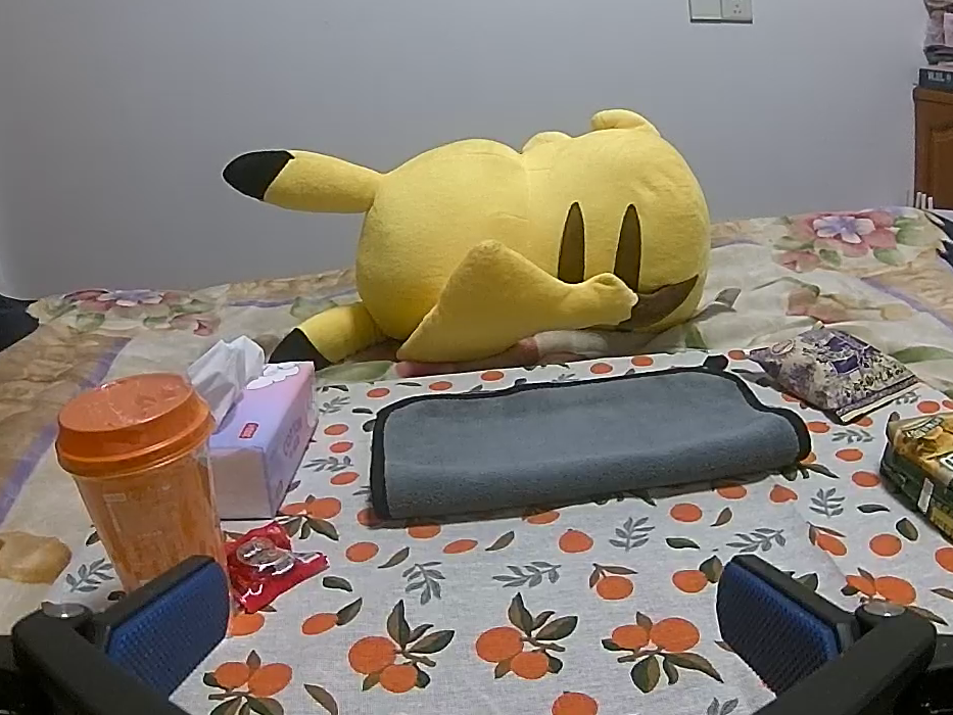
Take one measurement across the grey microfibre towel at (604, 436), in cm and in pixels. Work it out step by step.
Real size ~ 29.9 cm
Edge pixels: (372, 465), (789, 413)
Apparent size = sqrt((789 - 372)**2 + (465 - 413)**2) = 420 px
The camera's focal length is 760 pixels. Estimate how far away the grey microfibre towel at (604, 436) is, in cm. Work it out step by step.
Depth = focal length * real size / apparent size = 760 * 29.9 / 420 = 54.1 cm
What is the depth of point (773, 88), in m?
1.755
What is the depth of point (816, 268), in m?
1.012
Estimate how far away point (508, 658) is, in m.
0.363
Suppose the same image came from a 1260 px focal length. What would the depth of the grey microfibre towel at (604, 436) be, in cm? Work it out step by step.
Depth = focal length * real size / apparent size = 1260 * 29.9 / 420 = 89.7 cm
